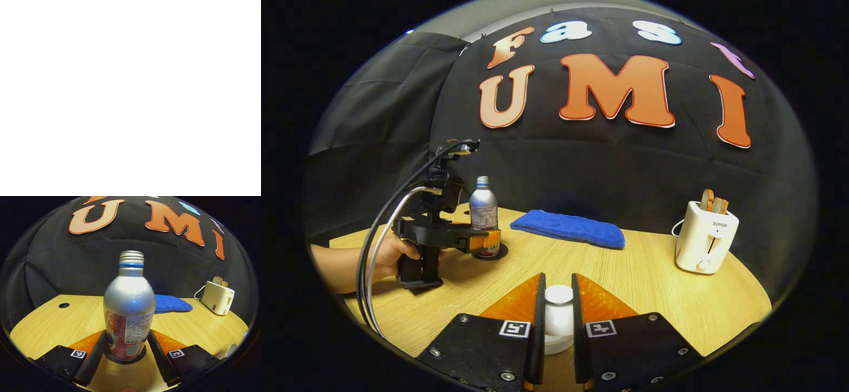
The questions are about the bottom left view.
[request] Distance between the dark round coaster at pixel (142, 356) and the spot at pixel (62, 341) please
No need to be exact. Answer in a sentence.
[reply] The direct distance between the dark round coaster at pixel (142, 356) and the spot at pixel (62, 341) works out to 204 mm.
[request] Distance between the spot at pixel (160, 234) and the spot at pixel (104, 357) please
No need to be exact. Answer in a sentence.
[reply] The direct distance between the spot at pixel (160, 234) and the spot at pixel (104, 357) works out to 556 mm.
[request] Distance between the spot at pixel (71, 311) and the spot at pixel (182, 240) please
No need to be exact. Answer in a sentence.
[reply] The direct distance between the spot at pixel (71, 311) and the spot at pixel (182, 240) works out to 678 mm.
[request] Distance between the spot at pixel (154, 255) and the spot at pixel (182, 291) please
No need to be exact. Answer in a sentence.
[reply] The direct distance between the spot at pixel (154, 255) and the spot at pixel (182, 291) works out to 300 mm.
